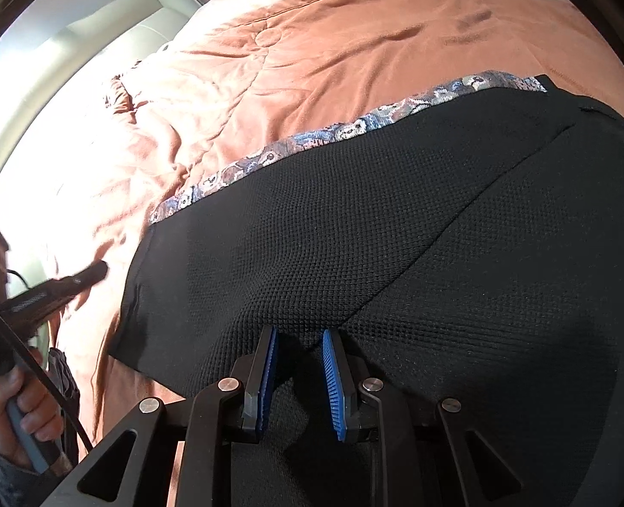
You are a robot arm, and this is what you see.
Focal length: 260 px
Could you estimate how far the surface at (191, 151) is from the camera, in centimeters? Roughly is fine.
39 cm
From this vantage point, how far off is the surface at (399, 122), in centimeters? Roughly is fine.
19 cm
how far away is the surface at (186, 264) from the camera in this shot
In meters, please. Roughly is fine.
0.23 m
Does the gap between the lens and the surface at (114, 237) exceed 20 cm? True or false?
true
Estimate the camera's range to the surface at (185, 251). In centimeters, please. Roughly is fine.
24 cm
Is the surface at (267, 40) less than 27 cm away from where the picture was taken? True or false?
false
